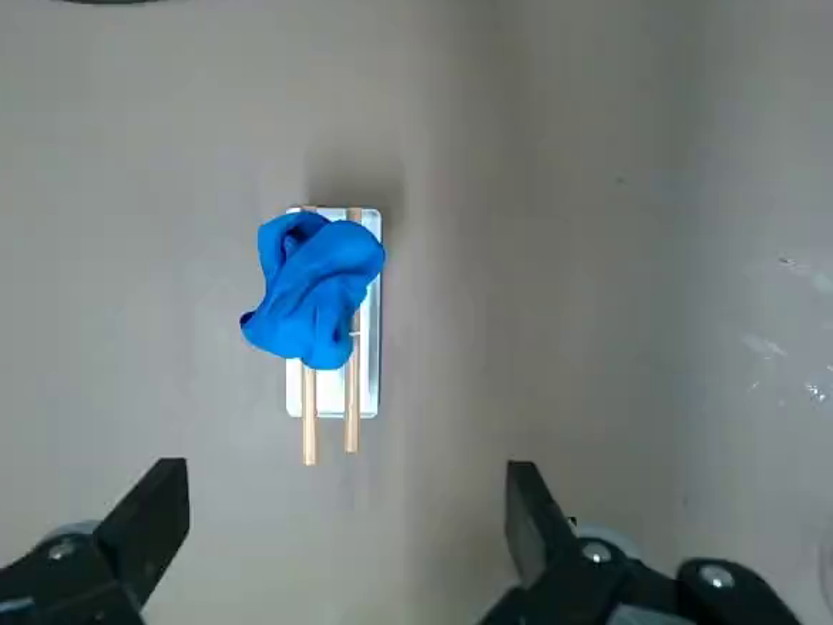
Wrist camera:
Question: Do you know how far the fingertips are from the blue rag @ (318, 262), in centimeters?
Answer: 31.6

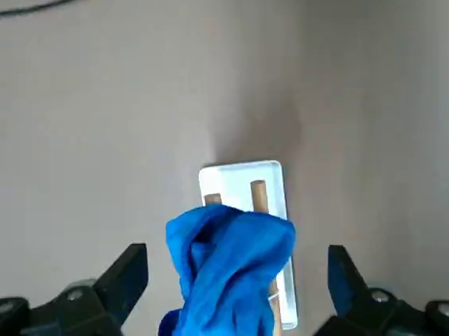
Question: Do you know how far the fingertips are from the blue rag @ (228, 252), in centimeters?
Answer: 9.5

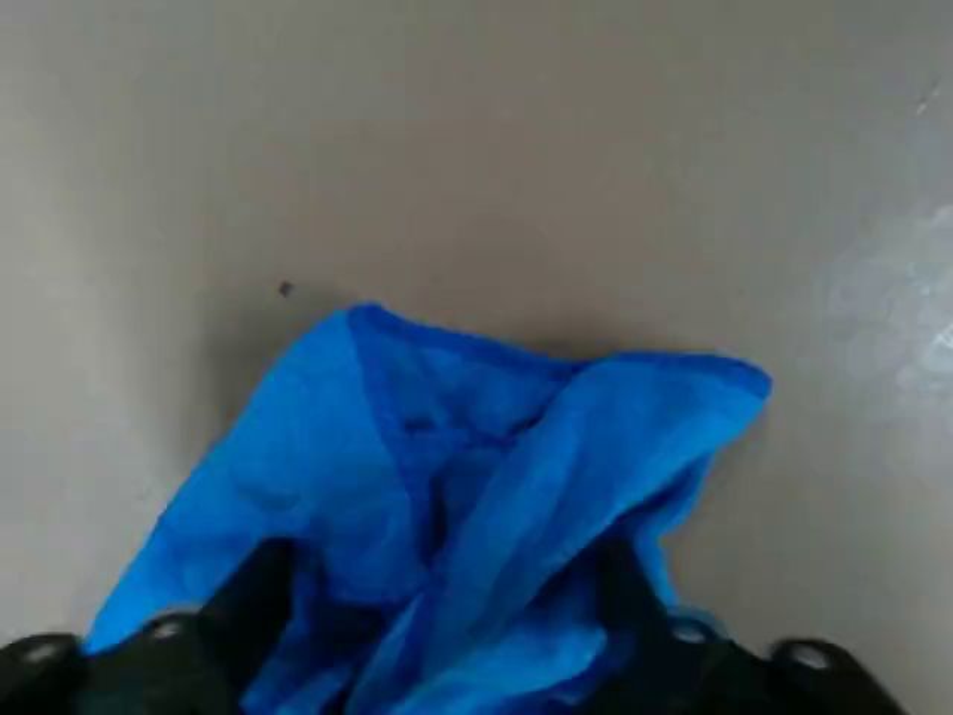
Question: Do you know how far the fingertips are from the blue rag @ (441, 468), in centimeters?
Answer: 3.3

